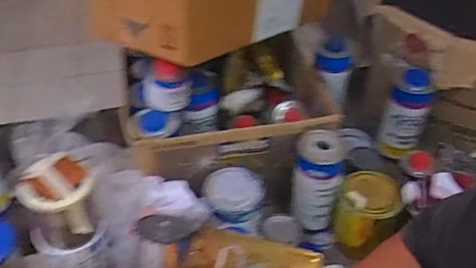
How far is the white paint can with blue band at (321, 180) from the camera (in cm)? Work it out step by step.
Endpoints: (321, 129), (313, 231)
True size ~ 18.7 cm
Size in pixels = sqrt((321 - 313)**2 + (231 - 129)**2) = 102 px
Focal length ~ 490 px
Depth = focal length * true size / size in pixels = 490 * 18.7 / 102 = 89.8 cm
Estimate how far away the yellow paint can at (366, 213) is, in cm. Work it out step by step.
Endpoints: (358, 171), (358, 259)
True size ~ 16.3 cm
Size in pixels = 259 - 171 = 88 px
Depth = focal length * true size / size in pixels = 490 * 16.3 / 88 = 90.8 cm
